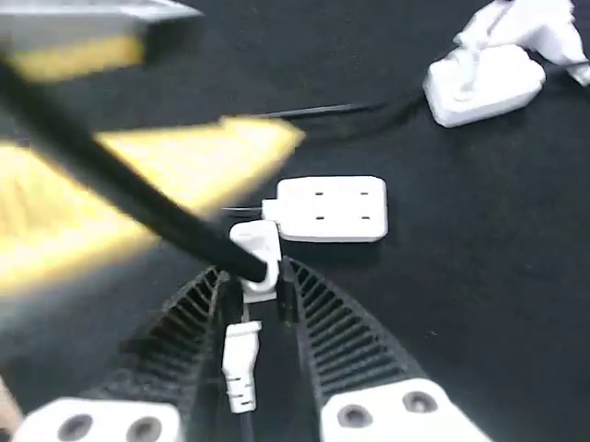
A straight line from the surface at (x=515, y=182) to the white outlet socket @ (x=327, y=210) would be 10 cm long.
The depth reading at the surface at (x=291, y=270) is 13 cm.
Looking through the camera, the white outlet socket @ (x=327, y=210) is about 19 cm away.
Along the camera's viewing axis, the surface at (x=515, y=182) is 22 cm out.
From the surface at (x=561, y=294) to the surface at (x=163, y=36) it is 20 cm.
